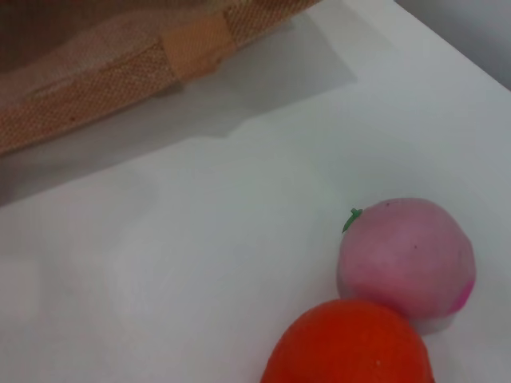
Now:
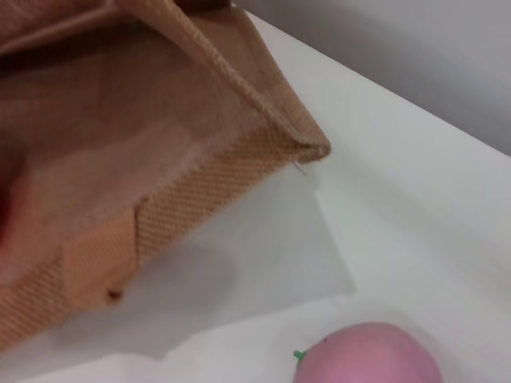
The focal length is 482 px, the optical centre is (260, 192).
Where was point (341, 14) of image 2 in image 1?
out of view
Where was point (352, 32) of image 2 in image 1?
out of view
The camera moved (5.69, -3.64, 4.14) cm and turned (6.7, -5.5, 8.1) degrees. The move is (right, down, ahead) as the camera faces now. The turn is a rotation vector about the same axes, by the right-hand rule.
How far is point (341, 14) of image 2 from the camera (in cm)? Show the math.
In image 1: out of view, so can't triangulate
Estimated depth ≈ 36.0 cm
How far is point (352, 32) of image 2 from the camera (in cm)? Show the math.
In image 1: out of view, so can't triangulate
Estimated depth ≈ 36.3 cm
